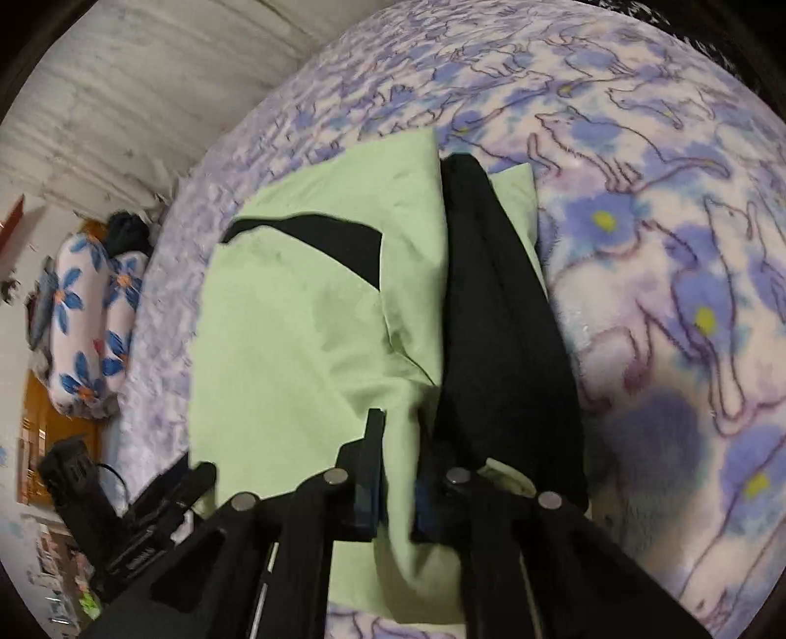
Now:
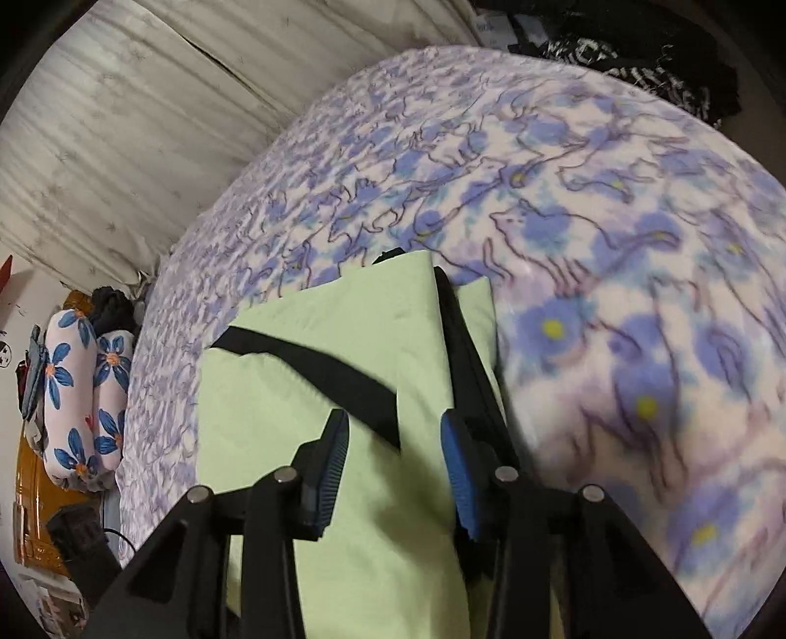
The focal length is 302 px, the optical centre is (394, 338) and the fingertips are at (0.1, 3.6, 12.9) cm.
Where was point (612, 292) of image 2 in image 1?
[666, 198]
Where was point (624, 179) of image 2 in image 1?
[674, 111]
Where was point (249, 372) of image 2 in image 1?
[251, 254]
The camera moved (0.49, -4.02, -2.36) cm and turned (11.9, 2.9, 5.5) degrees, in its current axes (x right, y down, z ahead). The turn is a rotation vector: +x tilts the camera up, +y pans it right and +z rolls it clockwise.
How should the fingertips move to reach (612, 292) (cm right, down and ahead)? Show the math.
Same point in image 1: (666, 198)
Lens distortion: too large to triangulate
Depth by eye ≈ 14.7 cm
Right of the camera ≈ 13.4 cm
Down from the camera ≈ -2.8 cm
From the fingertips = (right, down, depth) - fingertips = (13.4, -2.8, 14.7) - (0.1, 3.6, 12.9) = (13.3, -6.4, 1.8) cm
If I closed now, would that point be between the fingertips? no
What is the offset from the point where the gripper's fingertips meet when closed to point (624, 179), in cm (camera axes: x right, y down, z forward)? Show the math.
Same point in image 1: (674, 111)
Lens distortion: too large to triangulate
Depth by eye ≈ 16.7 cm
Right of the camera ≈ 19.0 cm
Down from the camera ≈ -13.1 cm
From the fingertips = (right, down, depth) - fingertips = (19.0, -13.1, 16.7) - (0.1, 3.6, 12.9) = (18.9, -16.7, 3.8) cm
If I closed now, would that point be between the fingertips? no
